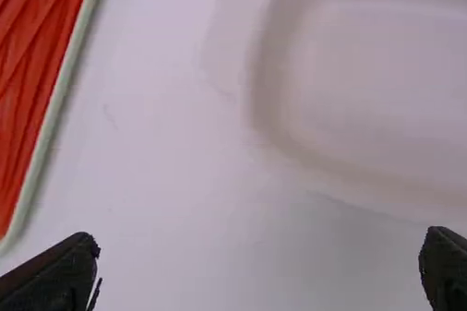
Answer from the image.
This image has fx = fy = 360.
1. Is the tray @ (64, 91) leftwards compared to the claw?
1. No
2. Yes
2. Yes
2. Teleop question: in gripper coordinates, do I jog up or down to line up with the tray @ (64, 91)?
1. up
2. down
2. down
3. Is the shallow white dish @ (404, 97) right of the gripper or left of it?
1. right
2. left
1. right
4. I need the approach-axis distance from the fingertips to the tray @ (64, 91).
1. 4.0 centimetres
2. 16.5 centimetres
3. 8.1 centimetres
2. 16.5 centimetres
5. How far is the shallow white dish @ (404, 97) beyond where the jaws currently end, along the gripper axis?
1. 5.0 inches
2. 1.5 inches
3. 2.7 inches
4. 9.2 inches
1. 5.0 inches
